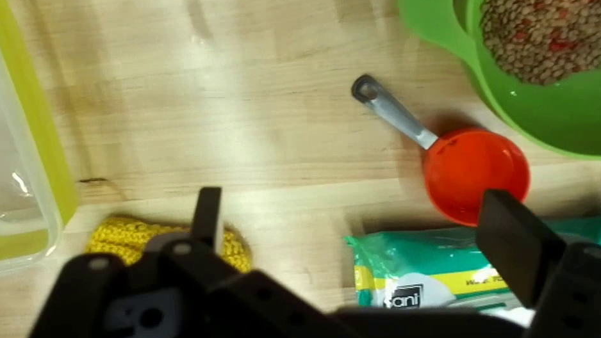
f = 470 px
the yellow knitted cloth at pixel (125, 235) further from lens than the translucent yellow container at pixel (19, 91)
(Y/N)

Y

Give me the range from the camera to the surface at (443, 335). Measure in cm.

approx. 9.3 cm

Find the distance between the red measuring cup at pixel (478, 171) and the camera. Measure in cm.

approx. 39.2 cm

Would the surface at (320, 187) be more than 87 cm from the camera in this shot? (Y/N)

N

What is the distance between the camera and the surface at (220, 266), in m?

approx. 0.107 m

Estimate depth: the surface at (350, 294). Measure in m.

approx. 0.447 m

